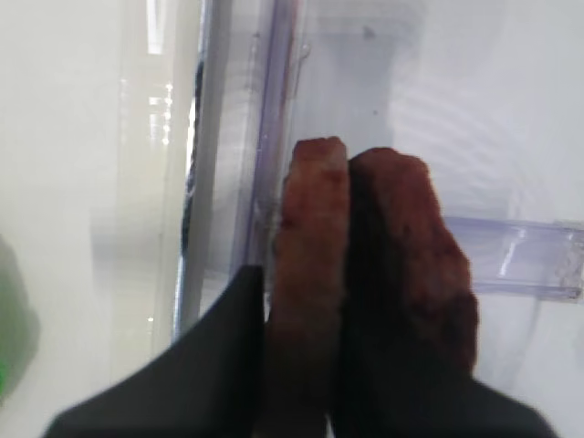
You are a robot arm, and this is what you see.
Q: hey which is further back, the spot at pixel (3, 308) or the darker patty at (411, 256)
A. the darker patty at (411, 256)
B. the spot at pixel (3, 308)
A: B. the spot at pixel (3, 308)
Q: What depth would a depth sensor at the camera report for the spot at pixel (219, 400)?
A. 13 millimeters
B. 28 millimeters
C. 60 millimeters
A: C. 60 millimeters
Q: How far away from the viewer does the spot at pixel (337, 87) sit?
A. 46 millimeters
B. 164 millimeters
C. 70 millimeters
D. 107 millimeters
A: B. 164 millimeters
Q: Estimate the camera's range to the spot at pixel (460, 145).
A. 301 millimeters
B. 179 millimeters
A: B. 179 millimeters
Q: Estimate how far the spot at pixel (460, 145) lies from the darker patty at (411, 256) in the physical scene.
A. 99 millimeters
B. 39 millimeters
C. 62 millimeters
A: A. 99 millimeters
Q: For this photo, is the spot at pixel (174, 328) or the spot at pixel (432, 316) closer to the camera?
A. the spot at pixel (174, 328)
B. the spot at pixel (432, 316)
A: B. the spot at pixel (432, 316)
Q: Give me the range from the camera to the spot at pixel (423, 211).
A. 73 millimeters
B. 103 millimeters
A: B. 103 millimeters
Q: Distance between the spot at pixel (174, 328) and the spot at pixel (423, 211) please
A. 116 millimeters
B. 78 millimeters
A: A. 116 millimeters
